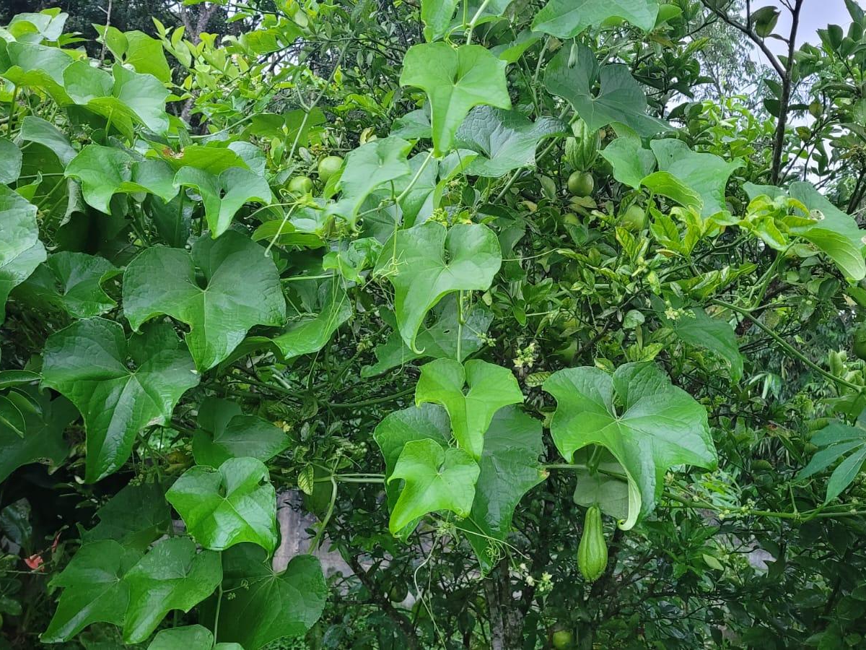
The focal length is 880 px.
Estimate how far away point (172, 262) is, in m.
0.99
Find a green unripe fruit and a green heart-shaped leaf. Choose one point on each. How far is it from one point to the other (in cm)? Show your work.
Green unripe fruit: at (592, 546), depth ≈ 106.1 cm
Green heart-shaped leaf: at (211, 301), depth ≈ 97.4 cm
Difference across the image ≈ 52.1 cm
Depth difference = 106.1 - 97.4 = 8.7 cm
Total distance = √(difference across the image² + depth difference²) = √(52.1² + 8.7²) = 52.8 cm
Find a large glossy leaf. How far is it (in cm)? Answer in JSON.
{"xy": [631, 426], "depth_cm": 96.1}
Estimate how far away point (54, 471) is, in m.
1.24
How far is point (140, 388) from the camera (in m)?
0.97
